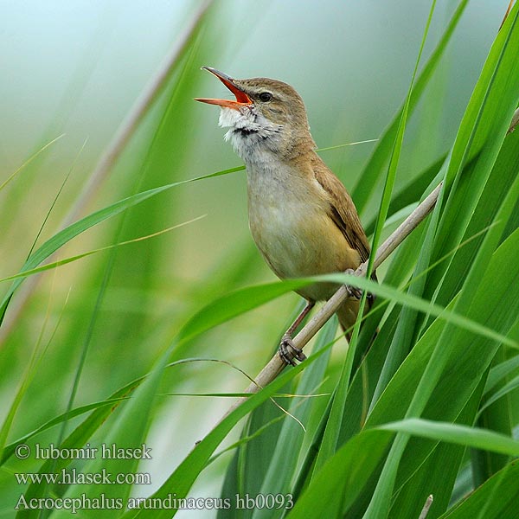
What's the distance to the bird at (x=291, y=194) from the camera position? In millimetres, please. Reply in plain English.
The distance between the lens and the bird at (x=291, y=194) is 546mm.
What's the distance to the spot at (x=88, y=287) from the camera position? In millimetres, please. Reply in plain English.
The distance between the lens and the spot at (x=88, y=287) is 478mm.
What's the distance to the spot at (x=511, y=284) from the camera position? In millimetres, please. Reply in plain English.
The distance between the lens and the spot at (x=511, y=284) is 360mm.
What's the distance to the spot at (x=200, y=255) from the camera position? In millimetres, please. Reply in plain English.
The distance between the lens and the spot at (x=200, y=255) is 701mm.
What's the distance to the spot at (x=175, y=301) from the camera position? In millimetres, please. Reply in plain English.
The distance between the lens and the spot at (x=175, y=301) is 503mm.
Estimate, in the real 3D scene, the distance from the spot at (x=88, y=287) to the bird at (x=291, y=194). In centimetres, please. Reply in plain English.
In the real scene, the spot at (x=88, y=287) and the bird at (x=291, y=194) are separated by 12cm, point to point.
